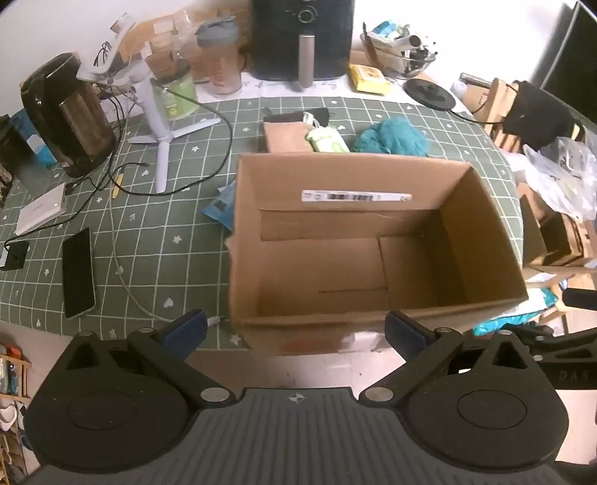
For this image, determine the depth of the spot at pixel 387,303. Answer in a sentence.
Along the camera's viewing axis, the spot at pixel 387,303 is 0.359 metres out.
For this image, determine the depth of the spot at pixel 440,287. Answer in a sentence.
Along the camera's viewing axis, the spot at pixel 440,287 is 0.348 metres out.
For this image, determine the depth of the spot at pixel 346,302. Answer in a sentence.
Along the camera's viewing axis, the spot at pixel 346,302 is 0.359 metres out.
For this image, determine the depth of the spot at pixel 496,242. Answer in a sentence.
Along the camera's viewing axis, the spot at pixel 496,242 is 0.233 metres out.
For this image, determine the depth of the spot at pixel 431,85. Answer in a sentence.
Along the camera's viewing axis, the spot at pixel 431,85 is 0.603 metres out.
